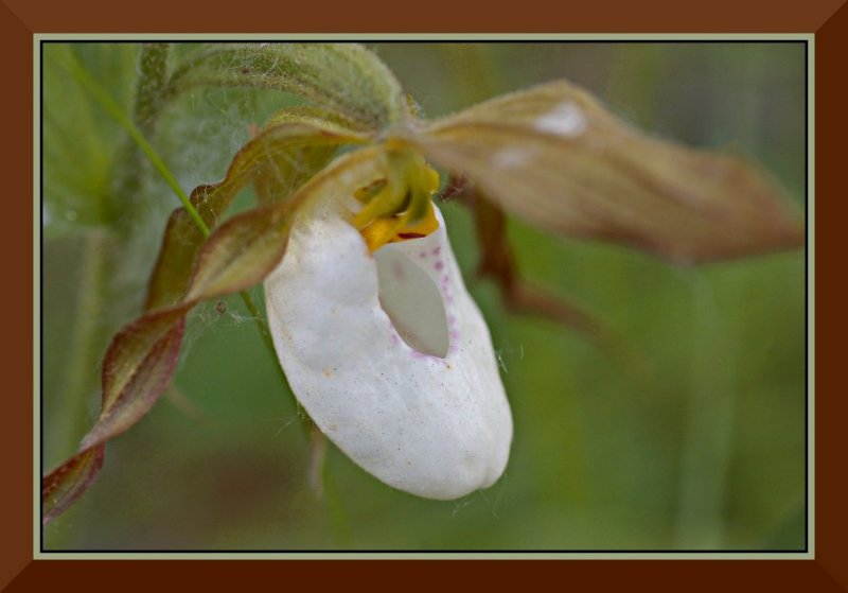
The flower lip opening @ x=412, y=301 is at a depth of 10.3 centimeters.
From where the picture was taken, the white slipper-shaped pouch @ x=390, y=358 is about 9.5 centimeters away.
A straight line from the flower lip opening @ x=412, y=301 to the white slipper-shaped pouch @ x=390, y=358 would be 0.9 centimeters long.
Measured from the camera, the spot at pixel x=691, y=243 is 7.6 centimeters away.
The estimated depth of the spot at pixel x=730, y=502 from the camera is 15.5 centimeters.
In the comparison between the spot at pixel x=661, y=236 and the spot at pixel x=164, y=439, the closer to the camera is the spot at pixel x=661, y=236.
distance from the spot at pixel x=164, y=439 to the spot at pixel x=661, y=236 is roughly 8.7 centimeters
